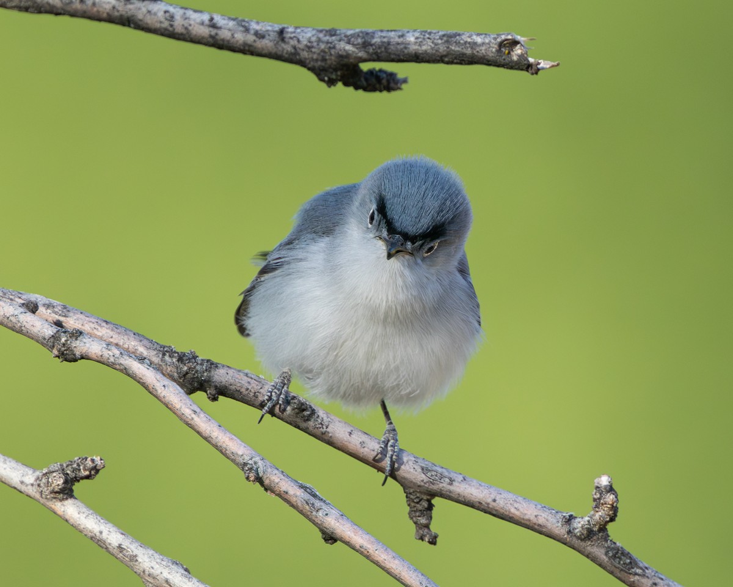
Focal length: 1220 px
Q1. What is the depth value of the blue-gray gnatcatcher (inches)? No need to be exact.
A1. 8 in

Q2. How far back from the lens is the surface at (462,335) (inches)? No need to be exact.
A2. 9 in

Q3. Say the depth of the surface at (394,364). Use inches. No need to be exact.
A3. 8 in

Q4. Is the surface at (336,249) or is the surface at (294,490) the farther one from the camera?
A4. the surface at (336,249)

